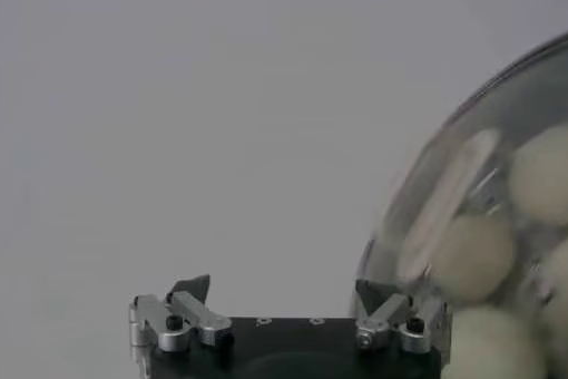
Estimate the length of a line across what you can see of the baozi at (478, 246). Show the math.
Real size ≈ 7.7 cm
Edge pixels: (456, 301), (491, 216)
Size in the image = √((491 - 456)² + (301 - 216)²) = 92 px
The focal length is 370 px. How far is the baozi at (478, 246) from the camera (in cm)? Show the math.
Distance from the camera = focal length · real size / size in the image = 370 · 7.7 / 92 = 31.0 cm
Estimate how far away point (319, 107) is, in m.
0.538
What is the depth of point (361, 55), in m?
0.540
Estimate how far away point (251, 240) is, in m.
0.532
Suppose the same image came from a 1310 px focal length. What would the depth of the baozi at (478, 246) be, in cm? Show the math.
Distance from the camera = focal length · real size / size in the image = 1310 · 7.7 / 92 = 109.6 cm
